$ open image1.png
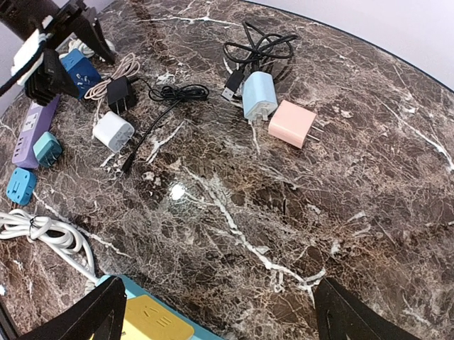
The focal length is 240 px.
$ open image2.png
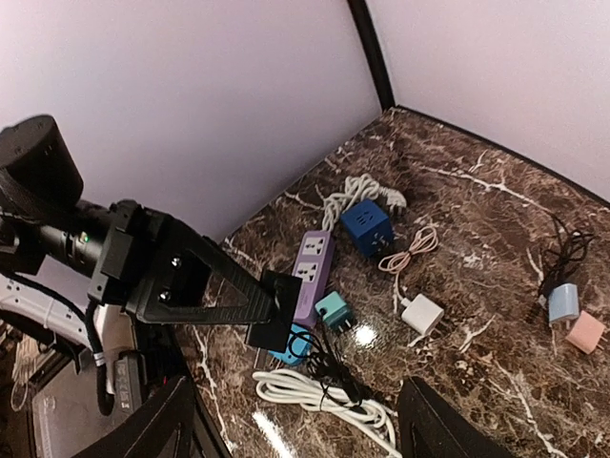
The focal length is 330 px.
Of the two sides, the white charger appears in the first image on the left.
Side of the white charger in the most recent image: right.
